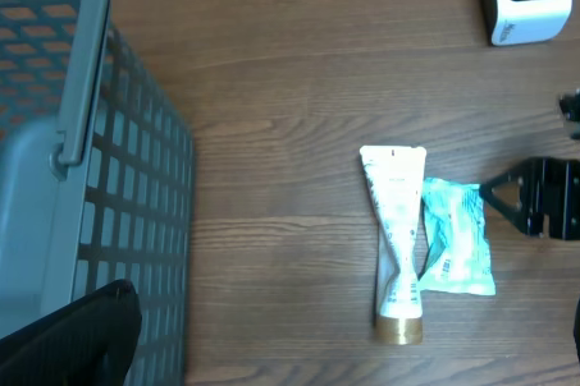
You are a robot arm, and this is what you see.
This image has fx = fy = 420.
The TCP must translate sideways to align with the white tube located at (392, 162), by 1.9 in to the right.
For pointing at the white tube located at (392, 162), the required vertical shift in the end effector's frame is down.
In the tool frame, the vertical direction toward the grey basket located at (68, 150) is down.
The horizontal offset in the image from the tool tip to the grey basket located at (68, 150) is 6.1 in to the left.
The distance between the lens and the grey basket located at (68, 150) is 8.9 in.
